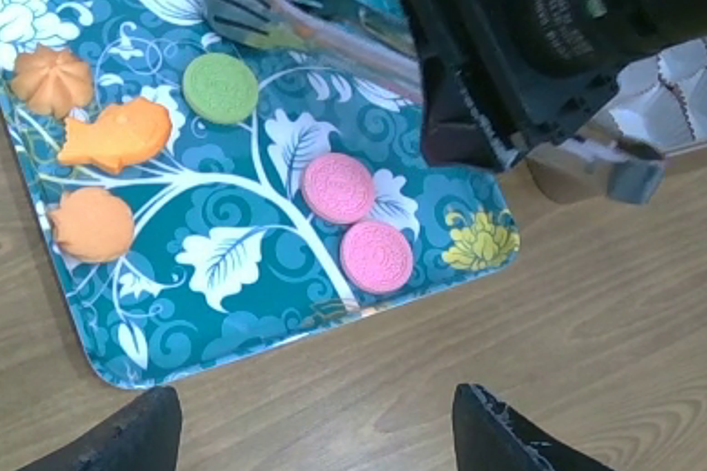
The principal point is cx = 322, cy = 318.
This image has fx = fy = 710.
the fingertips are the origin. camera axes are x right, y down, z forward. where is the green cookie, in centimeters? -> (-5.6, -15.1, 25.7)
